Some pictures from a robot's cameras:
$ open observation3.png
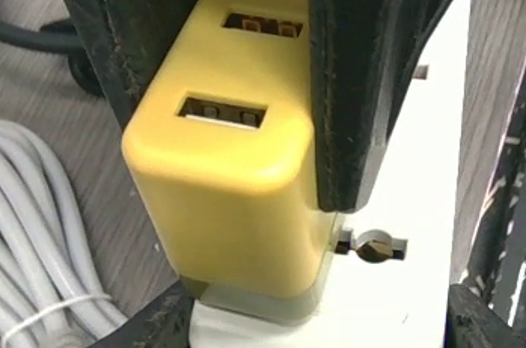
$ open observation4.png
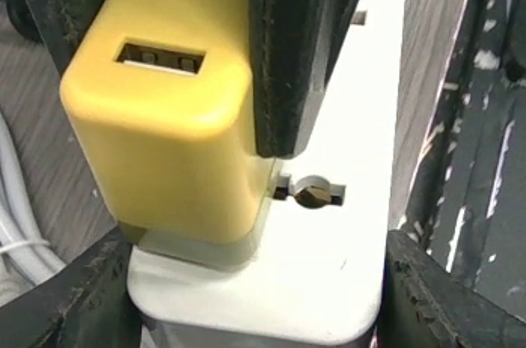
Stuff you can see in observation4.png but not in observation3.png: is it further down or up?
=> down
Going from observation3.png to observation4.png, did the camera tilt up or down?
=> down
